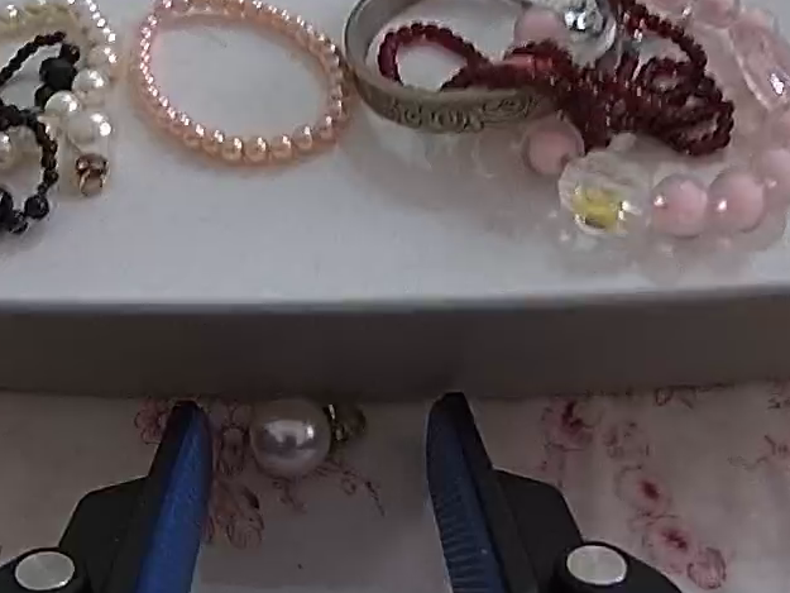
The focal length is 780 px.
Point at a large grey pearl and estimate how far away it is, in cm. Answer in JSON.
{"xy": [291, 433], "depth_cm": 12.2}
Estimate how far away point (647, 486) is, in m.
0.12
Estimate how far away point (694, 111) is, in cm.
15.7
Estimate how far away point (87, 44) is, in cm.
20.0
